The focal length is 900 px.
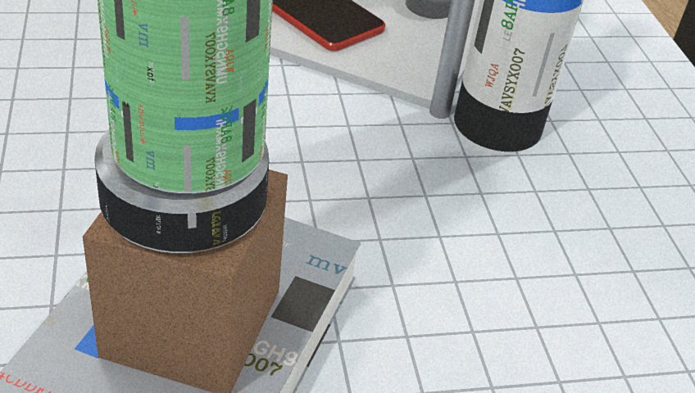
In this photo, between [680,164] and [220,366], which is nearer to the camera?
[220,366]

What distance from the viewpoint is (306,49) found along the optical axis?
811 mm

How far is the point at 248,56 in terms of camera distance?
0.382 m

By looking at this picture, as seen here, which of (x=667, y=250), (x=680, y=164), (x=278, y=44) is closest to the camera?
(x=667, y=250)

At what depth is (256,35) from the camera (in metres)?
0.379

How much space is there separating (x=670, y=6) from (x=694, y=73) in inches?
70.03

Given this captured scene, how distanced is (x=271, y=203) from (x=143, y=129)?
10.0 centimetres

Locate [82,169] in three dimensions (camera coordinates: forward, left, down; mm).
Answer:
(674, 198, -20)

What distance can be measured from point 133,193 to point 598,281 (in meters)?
0.361

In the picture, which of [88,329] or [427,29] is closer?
[88,329]

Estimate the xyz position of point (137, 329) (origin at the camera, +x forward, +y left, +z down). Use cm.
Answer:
(47.9, 11.1, 7.1)

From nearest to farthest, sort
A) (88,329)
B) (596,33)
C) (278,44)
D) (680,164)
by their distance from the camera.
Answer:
(88,329)
(680,164)
(278,44)
(596,33)

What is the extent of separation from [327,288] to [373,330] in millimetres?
48

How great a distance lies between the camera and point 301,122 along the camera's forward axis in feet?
2.442

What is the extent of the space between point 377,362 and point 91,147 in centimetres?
28.7

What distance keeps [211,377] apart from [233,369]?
12 millimetres

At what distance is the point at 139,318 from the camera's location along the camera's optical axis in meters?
0.472

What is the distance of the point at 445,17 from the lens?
87.7 centimetres

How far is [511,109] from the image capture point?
0.714 metres

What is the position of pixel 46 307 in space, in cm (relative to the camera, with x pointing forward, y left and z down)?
(57.3, 19.1, 7.0)

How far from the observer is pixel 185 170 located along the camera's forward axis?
406 millimetres

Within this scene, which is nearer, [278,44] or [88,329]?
[88,329]

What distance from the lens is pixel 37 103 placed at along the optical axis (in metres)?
0.727
